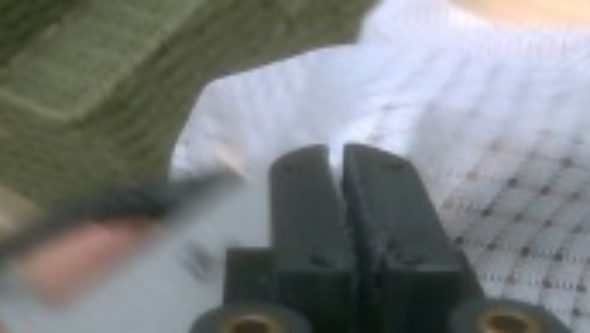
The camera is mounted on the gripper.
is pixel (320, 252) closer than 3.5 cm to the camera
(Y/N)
N
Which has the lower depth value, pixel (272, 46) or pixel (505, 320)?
pixel (505, 320)
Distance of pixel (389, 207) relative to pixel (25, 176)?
38.4 cm
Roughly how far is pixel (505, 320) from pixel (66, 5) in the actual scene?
57.0 cm
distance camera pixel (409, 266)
7.9 cm
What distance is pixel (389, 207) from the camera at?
9.1 cm
